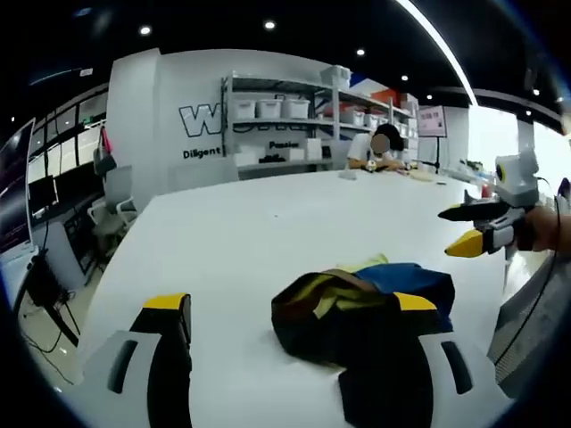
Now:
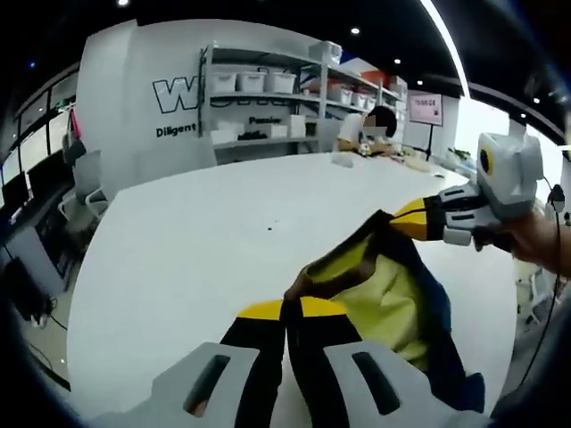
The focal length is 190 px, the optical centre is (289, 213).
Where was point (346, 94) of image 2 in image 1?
[358, 115]
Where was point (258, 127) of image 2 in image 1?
[277, 150]
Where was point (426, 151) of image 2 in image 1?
[435, 164]
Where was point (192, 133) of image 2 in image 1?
[216, 156]
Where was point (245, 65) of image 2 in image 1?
[263, 93]
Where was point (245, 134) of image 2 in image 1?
[266, 157]
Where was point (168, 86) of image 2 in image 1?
[193, 112]
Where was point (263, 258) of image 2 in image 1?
[270, 231]
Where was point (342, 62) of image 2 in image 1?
[352, 85]
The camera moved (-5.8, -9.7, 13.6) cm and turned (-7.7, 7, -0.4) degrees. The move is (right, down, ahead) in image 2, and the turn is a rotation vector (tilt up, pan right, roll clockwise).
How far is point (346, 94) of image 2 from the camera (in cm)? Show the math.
Match in image 1: (358, 115)
Lens distortion: too large to triangulate
Depth ~ 248.8 cm
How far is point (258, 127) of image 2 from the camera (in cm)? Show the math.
Match in image 1: (277, 150)
Lens distortion: too large to triangulate
Depth ~ 250.7 cm
